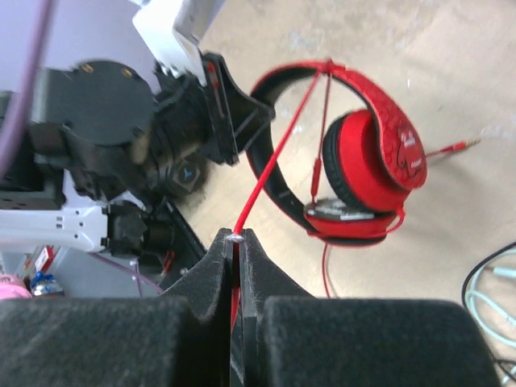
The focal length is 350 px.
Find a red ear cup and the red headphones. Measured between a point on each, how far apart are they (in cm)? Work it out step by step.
Red ear cup: at (363, 185), depth ≈ 26.4 cm
Red headphones: at (372, 148), depth ≈ 26.3 cm
Gap in the image plane ≈ 2.8 cm
Depth gap = 26.4 - 26.3 = 0.1 cm
Total distance = √(gap in the image plane² + depth gap²) = √(2.8² + 0.1²) = 2.8 cm
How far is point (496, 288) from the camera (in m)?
0.347
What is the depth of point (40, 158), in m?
0.235
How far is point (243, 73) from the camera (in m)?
0.616
